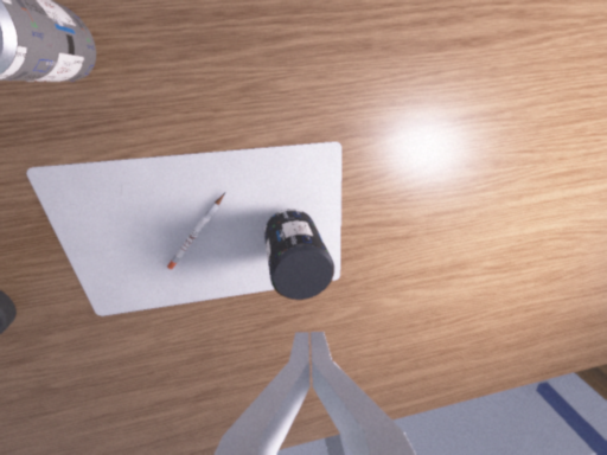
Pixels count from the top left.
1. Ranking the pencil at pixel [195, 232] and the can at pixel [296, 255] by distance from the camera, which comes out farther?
pencil
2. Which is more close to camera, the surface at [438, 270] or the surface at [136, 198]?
surface at [136, 198]
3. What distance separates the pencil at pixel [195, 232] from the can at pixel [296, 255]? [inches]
6.2
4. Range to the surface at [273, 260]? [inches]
12.3
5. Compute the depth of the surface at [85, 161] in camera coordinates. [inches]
12.9
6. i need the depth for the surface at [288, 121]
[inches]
13.8
